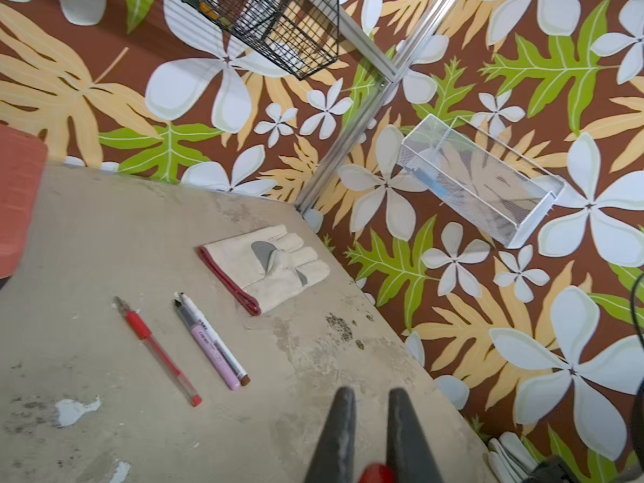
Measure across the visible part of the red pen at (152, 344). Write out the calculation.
Real size ≈ 13.7 cm
Opposite edges: (116, 296), (198, 404)
Apparent size = √((198 - 116)² + (404 - 296)²) = 136 px
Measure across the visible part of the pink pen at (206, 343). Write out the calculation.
Real size ≈ 12.3 cm
Opposite edges: (176, 298), (237, 388)
Apparent size = √((237 - 176)² + (388 - 298)²) = 109 px
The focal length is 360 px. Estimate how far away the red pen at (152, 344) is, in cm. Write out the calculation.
Depth = focal length × real size / apparent size = 360 × 13.7 / 136 = 36.3 cm
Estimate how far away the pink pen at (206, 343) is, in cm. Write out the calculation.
Depth = focal length × real size / apparent size = 360 × 12.3 / 109 = 40.6 cm
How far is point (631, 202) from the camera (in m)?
0.626
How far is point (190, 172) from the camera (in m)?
0.679
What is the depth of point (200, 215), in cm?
60.2
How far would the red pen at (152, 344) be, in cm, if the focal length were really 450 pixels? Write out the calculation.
Depth = focal length × real size / apparent size = 450 × 13.7 / 136 = 45.3 cm
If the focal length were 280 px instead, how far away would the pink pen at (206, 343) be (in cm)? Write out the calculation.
Depth = focal length × real size / apparent size = 280 × 12.3 / 109 = 31.6 cm
